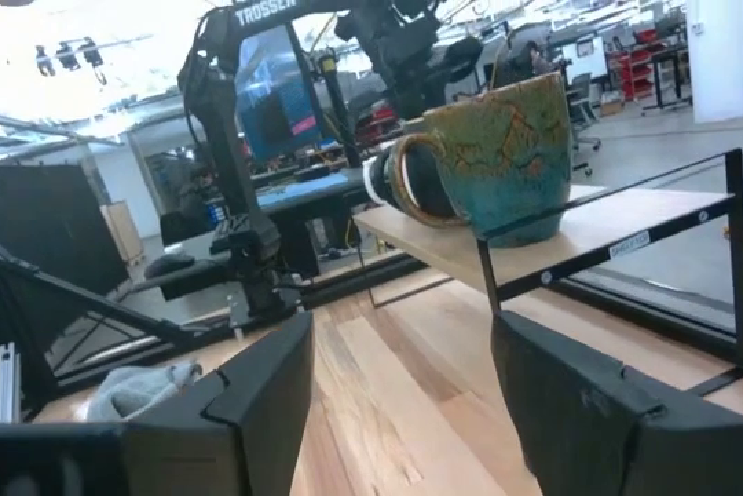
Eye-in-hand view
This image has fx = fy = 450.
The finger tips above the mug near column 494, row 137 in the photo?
no

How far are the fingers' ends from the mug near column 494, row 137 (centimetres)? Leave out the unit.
22.6

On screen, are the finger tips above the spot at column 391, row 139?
no

